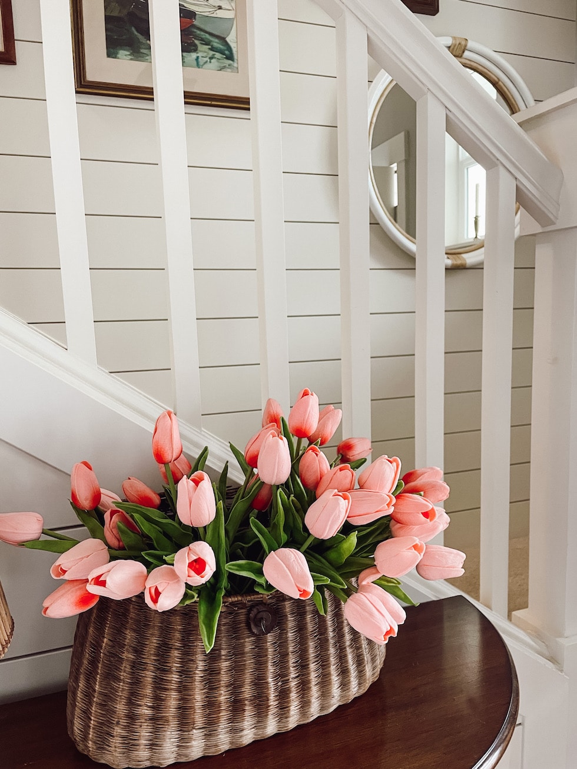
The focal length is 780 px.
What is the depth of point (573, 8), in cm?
226.0
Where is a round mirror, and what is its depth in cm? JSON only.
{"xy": [458, 162], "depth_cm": 221.1}
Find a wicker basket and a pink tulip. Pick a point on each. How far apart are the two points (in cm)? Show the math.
Wicker basket: at (211, 691), depth ≈ 82.0 cm
Pink tulip: at (374, 613), depth ≈ 80.1 cm
Difference across the image ≈ 19.0 cm
Depth difference = 82.0 - 80.1 = 1.9 cm
Straight-line distance = sqrt(difference across the image^2 + depth difference^2) = sqrt(19.0^2 + 1.9^2) = 19.1 cm
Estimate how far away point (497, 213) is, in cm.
114.9
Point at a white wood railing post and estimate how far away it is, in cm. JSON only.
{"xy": [496, 385], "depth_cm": 117.0}
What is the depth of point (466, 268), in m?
2.182
